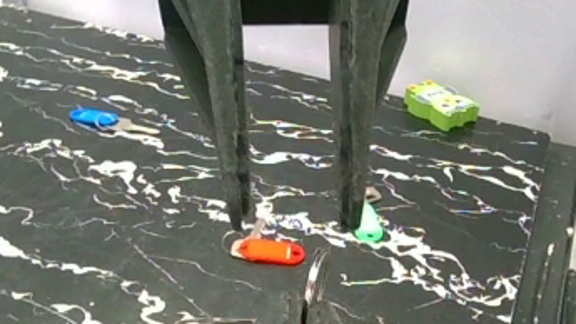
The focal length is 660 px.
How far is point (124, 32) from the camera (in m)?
0.804
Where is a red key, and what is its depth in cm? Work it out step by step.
Pixel: (271, 251)
Endpoints: (233, 247), (304, 255)
Apparent span = √((304 − 233)² + (255 − 247)²) = 71 px
Physical span ≈ 5.4 cm
Depth = focal length × physical span ÷ apparent span = 660 × 5.4 ÷ 71 = 50.2 cm
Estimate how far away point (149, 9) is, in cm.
81.3
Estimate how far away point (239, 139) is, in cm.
15.0
